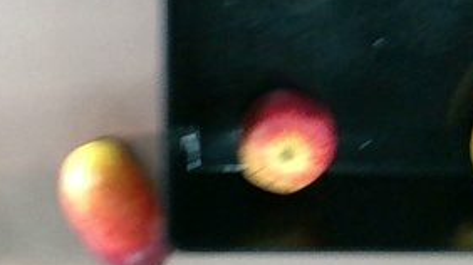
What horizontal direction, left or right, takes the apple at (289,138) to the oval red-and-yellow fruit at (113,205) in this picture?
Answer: left
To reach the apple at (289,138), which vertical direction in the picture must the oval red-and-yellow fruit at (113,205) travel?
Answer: up
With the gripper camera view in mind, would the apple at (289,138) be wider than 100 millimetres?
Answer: no
